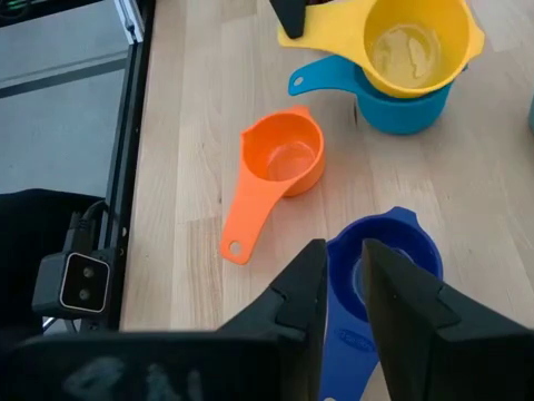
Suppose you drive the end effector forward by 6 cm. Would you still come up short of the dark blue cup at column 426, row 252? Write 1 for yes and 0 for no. 1
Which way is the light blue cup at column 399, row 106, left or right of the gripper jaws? right
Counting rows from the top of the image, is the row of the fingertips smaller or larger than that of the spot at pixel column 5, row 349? smaller
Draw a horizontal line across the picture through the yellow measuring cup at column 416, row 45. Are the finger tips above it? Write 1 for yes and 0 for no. 0
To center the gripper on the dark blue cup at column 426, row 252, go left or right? right
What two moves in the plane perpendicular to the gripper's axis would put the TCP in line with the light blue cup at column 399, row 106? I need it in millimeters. right: 58, up: 25
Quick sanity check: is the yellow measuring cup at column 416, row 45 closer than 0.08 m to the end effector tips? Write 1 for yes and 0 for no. 0
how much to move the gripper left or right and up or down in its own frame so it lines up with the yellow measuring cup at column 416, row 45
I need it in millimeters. right: 66, up: 69
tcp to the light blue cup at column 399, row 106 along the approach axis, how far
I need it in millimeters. 189
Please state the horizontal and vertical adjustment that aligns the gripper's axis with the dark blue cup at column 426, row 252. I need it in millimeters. right: 65, down: 60
